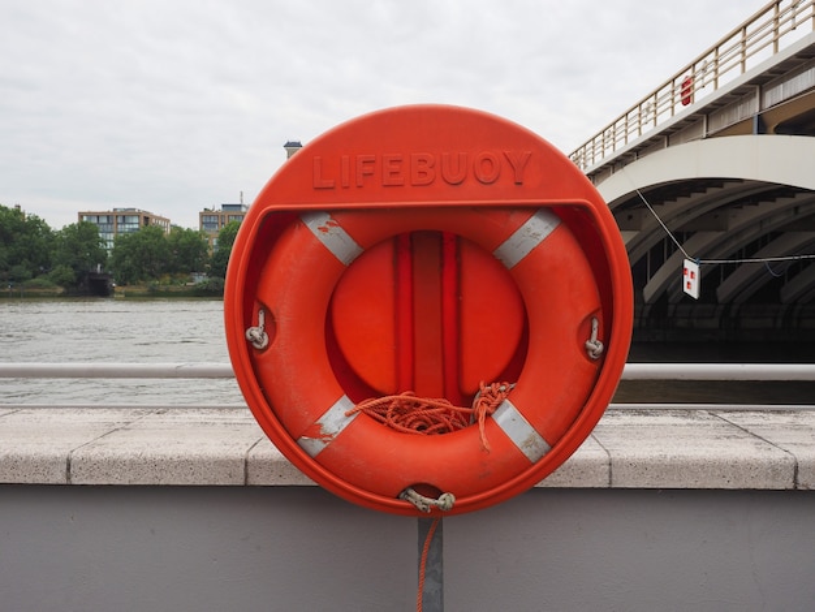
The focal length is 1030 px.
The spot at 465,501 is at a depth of 215 centimeters.
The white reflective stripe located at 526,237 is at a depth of 213 centimeters.
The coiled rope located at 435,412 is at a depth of 225 centimeters.
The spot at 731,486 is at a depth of 235 centimeters.
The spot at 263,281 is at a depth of 217 centimeters.
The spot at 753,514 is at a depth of 239 centimeters.
